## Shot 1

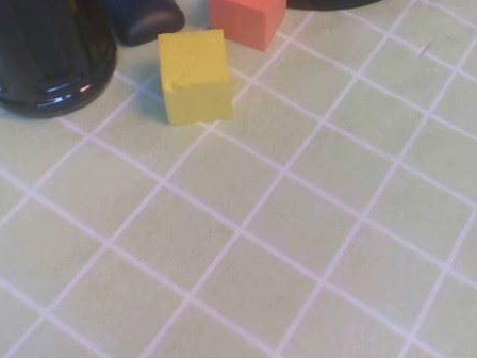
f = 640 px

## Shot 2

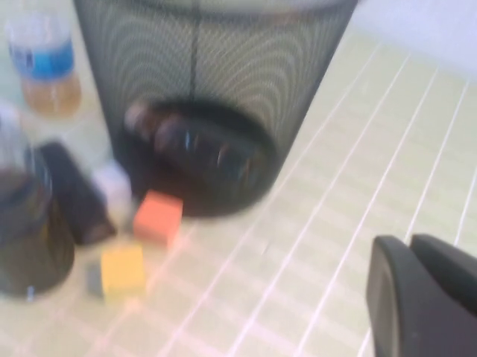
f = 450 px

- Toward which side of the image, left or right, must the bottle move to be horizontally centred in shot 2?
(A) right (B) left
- (A) right
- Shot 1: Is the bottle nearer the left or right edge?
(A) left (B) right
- (A) left
